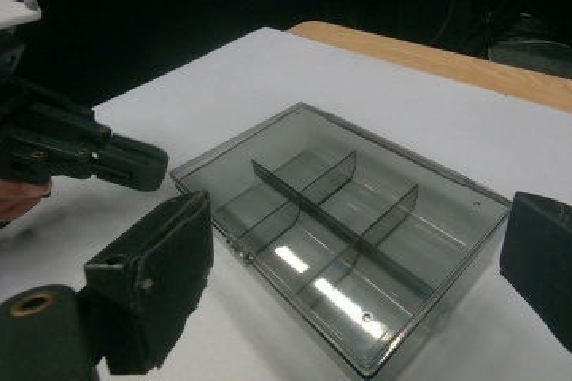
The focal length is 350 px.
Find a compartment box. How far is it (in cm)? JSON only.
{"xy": [356, 278], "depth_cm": 21.9}
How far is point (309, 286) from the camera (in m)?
0.220
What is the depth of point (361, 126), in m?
0.338
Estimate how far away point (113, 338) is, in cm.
6.1
